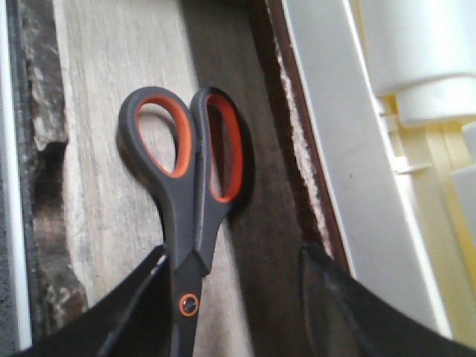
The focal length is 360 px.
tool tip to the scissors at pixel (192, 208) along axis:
7 centimeters
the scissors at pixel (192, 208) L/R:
Left
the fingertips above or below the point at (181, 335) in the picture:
Above
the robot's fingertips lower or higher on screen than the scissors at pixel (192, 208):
Lower
